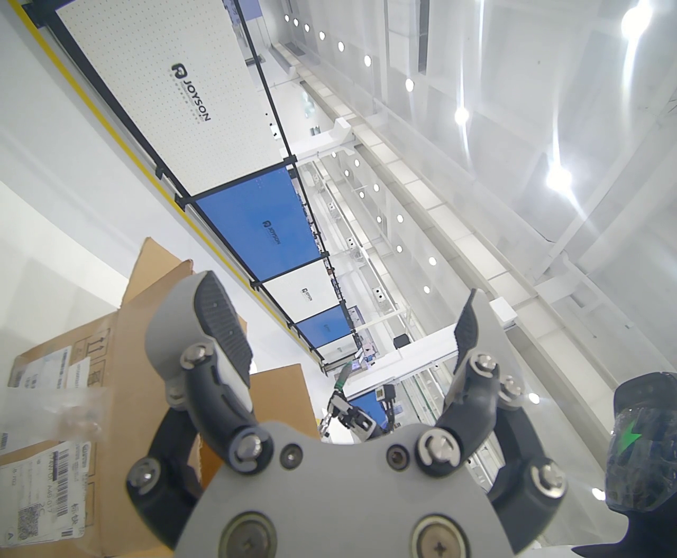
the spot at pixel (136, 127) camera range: 176.7 cm.
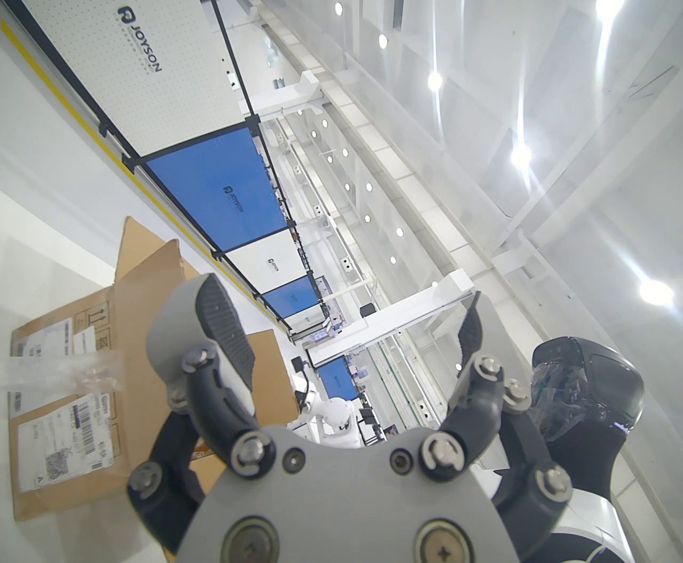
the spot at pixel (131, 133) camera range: 185.6 cm.
